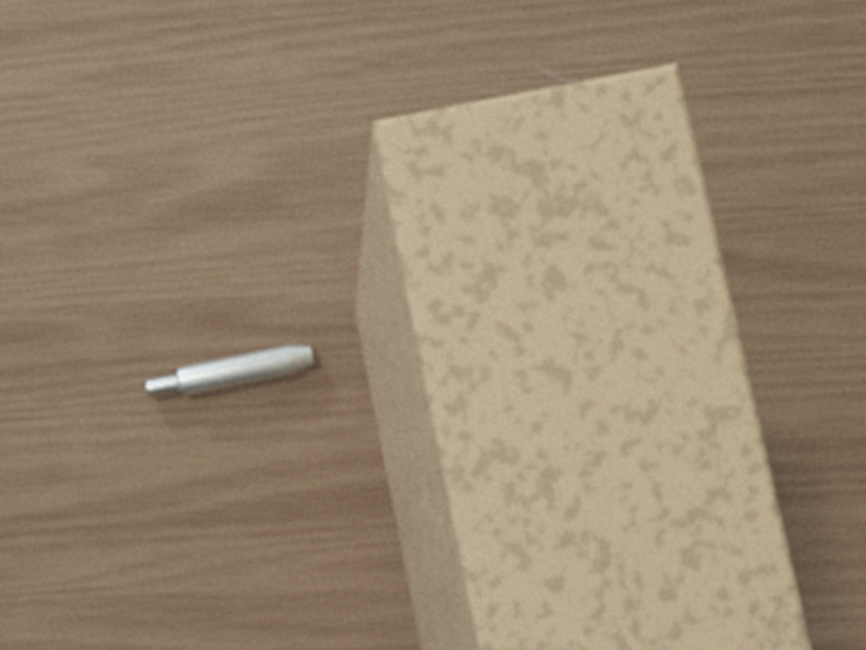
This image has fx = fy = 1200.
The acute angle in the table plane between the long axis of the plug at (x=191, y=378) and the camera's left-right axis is 12°.
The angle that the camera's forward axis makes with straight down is 7°.
